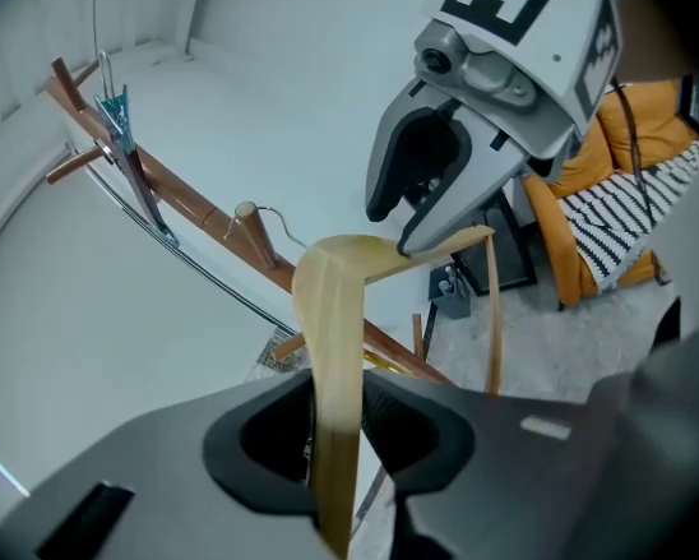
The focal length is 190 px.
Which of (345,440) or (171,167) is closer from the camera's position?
(345,440)

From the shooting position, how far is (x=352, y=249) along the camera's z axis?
14.0 cm

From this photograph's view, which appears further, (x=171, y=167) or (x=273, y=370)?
(x=273, y=370)

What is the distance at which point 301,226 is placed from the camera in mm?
896

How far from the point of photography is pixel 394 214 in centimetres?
131.7

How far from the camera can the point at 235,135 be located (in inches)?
30.08

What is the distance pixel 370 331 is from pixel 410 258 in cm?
16.7

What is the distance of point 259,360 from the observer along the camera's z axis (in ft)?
2.76

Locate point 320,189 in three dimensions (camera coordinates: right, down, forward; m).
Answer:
(-0.156, -0.516, 1.020)

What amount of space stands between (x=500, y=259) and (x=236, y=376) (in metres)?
1.64

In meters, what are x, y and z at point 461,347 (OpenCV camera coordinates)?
(0.729, 0.437, 1.148)

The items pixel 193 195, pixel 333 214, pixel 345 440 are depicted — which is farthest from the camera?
pixel 333 214

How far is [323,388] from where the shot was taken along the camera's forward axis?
0.10 m

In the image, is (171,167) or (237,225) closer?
(237,225)

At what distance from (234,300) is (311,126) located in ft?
3.73

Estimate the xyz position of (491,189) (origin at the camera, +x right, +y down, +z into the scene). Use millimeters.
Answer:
(76, -46, 85)

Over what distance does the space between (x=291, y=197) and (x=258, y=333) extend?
699 millimetres

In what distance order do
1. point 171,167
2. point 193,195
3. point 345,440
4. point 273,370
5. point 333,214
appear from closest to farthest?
1. point 345,440
2. point 193,195
3. point 171,167
4. point 273,370
5. point 333,214

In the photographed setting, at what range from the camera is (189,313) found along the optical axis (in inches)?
26.45

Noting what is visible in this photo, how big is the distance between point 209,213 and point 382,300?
1.03 m

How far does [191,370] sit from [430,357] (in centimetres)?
139.4

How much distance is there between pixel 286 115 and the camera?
0.97 m

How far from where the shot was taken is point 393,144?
12.3 centimetres
